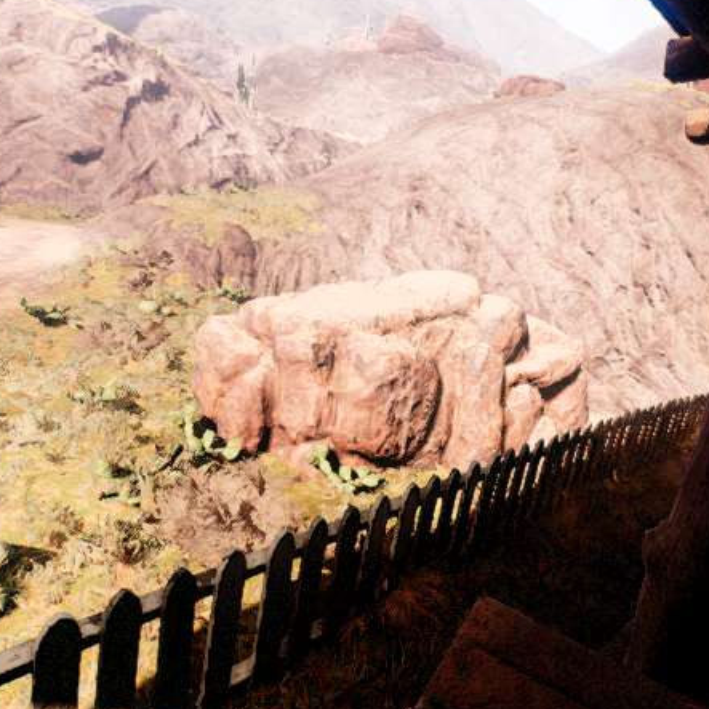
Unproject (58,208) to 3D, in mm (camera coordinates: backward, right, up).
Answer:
(-23507, -12622, 6369)

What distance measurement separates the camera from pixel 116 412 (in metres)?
5.99

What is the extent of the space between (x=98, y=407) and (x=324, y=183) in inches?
553

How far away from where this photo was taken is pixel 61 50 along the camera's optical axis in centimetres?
2660

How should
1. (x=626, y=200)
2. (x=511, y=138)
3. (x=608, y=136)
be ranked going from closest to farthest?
(x=626, y=200) < (x=608, y=136) < (x=511, y=138)

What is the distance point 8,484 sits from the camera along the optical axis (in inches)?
170

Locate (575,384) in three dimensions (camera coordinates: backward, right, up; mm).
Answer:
(-6793, 3068, -412)

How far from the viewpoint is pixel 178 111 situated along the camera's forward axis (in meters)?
30.1

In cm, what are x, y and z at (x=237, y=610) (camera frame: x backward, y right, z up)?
(-273, -57, -129)

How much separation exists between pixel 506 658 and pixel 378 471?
4.52 m

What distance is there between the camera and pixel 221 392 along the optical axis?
18.9 ft

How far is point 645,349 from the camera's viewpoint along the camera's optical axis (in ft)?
34.3

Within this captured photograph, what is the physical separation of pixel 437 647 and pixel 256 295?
422 inches

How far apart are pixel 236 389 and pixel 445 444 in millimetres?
2424

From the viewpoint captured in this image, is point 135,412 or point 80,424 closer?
point 80,424

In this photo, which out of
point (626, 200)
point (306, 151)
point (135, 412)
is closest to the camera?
point (135, 412)

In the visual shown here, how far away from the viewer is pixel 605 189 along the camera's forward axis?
1273 centimetres

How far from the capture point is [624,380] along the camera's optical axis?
10.1 meters

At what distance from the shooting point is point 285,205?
16.5 metres

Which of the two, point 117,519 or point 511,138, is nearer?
point 117,519

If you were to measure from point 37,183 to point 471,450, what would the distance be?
25.0m

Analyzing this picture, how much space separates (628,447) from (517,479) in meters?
2.62

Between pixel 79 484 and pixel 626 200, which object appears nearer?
pixel 79 484
